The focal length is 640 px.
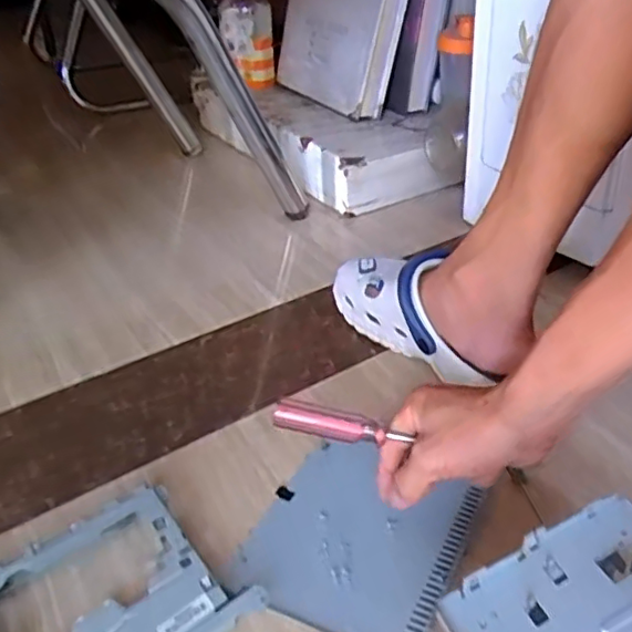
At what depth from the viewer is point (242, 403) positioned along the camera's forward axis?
0.640m

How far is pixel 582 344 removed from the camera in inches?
14.71

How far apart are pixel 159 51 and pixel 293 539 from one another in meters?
1.433

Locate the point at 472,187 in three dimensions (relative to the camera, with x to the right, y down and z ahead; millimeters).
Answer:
(222, -183, 881)

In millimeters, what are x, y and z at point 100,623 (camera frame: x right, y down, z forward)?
(-130, 189, 438)

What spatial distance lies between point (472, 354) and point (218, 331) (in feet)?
0.969

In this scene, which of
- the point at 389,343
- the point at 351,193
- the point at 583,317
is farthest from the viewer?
the point at 351,193

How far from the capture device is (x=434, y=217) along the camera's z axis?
1.003m

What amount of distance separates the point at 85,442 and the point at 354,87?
71.3cm

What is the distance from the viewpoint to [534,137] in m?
0.497

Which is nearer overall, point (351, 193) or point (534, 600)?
point (534, 600)

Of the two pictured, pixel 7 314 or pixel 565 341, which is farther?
pixel 7 314

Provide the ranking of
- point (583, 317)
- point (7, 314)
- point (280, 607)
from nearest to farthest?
point (583, 317) < point (280, 607) < point (7, 314)

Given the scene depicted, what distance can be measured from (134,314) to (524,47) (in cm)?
56.2

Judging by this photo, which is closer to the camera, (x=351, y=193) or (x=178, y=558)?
(x=178, y=558)

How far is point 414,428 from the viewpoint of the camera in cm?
46.7

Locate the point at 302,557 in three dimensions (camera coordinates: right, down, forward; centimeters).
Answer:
(-0.7, 17.6, 49.1)

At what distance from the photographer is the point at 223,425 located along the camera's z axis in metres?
0.621

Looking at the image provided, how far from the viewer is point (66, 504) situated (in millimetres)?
558

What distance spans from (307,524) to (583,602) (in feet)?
0.906

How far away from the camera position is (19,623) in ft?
1.578

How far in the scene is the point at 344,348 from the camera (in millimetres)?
704

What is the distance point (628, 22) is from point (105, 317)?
643mm
